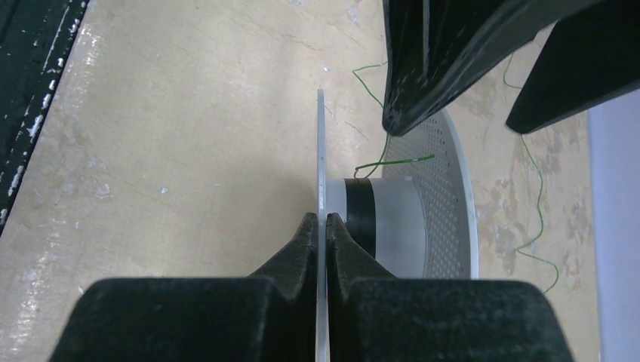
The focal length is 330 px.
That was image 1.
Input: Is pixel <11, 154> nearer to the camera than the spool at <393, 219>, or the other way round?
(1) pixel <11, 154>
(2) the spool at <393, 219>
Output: 2
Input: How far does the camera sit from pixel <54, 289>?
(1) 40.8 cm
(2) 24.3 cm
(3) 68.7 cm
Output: 2
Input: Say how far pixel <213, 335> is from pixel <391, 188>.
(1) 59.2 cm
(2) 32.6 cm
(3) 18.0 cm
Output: 3
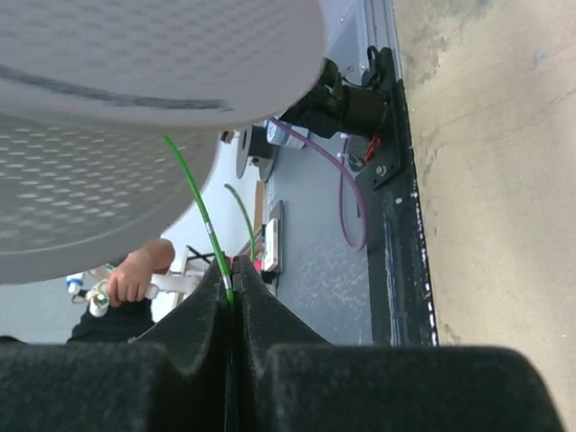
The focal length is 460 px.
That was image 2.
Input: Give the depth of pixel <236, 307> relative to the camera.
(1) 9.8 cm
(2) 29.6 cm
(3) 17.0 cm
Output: 1
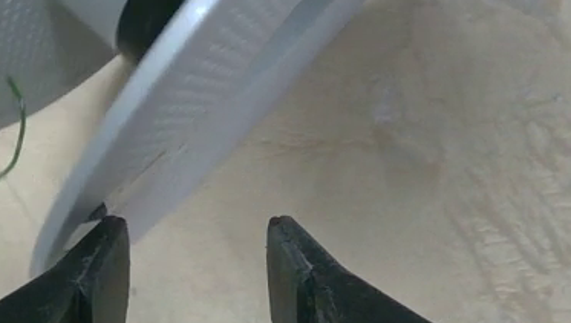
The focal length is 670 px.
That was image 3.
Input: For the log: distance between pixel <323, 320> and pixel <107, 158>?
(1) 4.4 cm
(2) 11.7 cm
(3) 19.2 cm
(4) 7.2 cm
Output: 1
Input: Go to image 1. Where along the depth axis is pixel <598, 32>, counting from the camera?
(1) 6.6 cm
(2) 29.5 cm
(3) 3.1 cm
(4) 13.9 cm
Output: 4
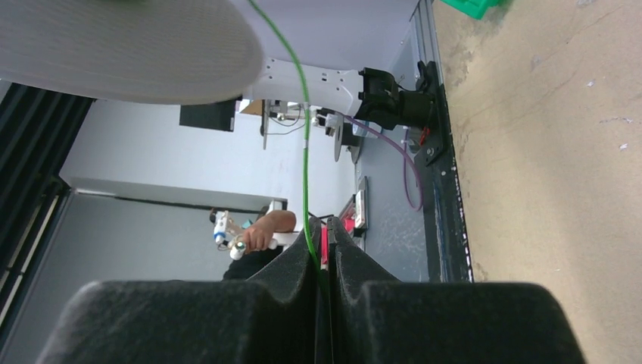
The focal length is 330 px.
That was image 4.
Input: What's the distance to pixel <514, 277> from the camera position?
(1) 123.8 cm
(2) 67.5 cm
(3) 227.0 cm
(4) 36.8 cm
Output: 4
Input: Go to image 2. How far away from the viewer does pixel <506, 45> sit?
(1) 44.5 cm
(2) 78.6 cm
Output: 1
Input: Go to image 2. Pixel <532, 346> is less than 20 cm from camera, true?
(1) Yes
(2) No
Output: 2
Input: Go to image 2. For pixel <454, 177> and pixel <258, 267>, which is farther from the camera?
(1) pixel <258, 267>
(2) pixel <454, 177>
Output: 1
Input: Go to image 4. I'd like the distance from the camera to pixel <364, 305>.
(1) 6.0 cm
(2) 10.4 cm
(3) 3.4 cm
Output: 3
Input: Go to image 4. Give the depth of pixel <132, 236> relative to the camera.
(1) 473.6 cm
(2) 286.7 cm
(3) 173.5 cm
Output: 2
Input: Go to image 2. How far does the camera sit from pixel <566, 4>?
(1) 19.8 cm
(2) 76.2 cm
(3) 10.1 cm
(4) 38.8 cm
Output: 4
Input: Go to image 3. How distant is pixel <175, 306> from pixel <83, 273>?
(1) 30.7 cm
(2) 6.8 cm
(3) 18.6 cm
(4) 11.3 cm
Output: 3
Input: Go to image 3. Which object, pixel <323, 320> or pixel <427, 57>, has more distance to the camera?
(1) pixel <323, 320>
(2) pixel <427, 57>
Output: 2
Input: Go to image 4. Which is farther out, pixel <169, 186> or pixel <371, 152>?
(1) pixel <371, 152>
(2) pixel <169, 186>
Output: 2
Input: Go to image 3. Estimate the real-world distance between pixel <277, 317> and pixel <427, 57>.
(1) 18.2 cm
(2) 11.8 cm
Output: 1
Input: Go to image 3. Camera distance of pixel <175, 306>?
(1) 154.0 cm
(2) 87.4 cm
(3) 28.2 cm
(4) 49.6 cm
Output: 3
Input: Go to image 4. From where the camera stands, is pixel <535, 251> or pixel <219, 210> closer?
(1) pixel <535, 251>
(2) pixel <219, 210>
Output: 1
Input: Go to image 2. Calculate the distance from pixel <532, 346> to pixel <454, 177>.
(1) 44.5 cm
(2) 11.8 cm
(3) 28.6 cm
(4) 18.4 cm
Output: 4
